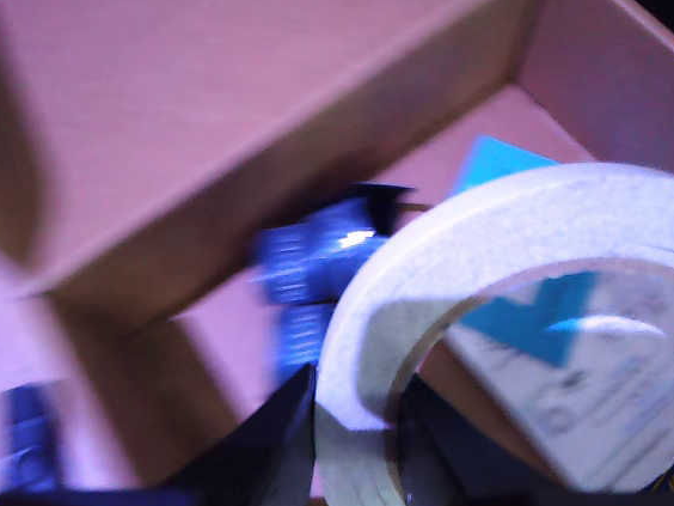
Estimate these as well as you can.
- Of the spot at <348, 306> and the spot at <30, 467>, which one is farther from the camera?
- The spot at <30, 467>
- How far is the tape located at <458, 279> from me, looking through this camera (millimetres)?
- Approx. 114 mm
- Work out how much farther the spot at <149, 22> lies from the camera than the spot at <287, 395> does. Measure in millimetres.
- Approx. 161 mm
